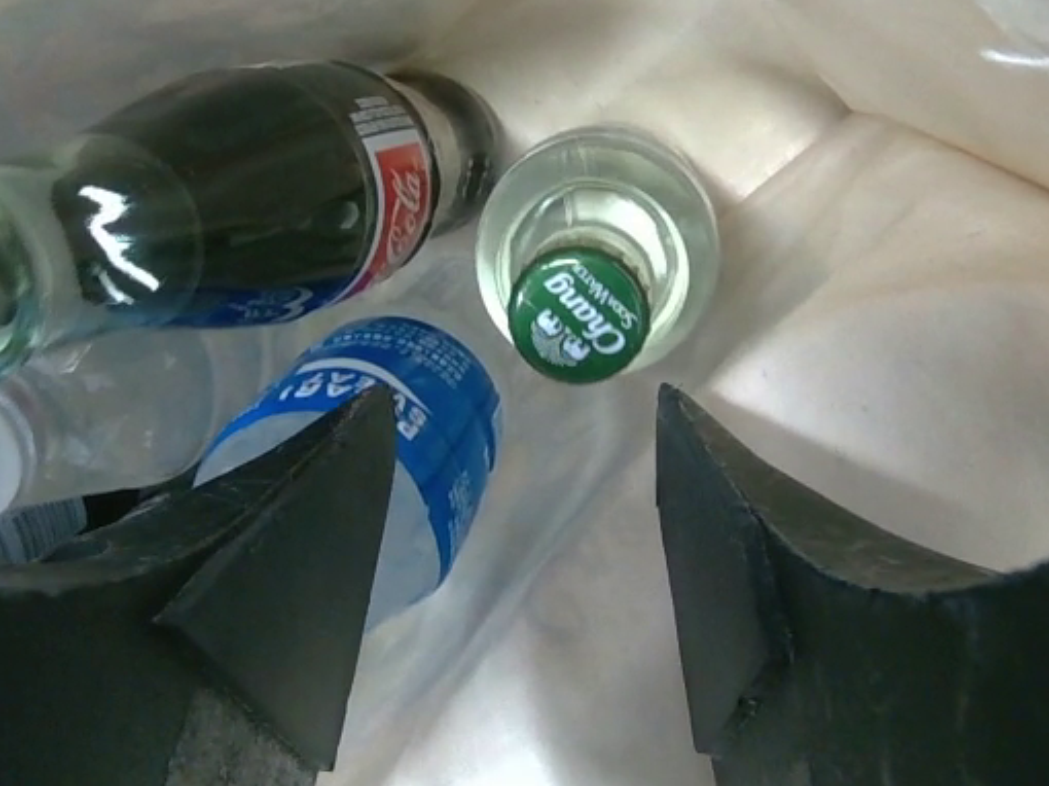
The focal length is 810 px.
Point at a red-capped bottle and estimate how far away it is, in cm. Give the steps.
Pixel: (243, 196)
Endpoints: (144, 98), (200, 326)
Size in the image = sqrt((200 - 144)**2 + (326 - 98)**2) = 235 px
Real size ~ 4.1 cm
Distance from the camera = focal length * real size / size in the image = 810 * 4.1 / 235 = 14.1 cm
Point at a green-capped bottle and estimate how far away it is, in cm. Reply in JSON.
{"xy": [597, 252], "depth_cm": 15.3}
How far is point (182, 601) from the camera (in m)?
0.066
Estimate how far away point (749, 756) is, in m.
0.078
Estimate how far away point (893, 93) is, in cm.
21.5
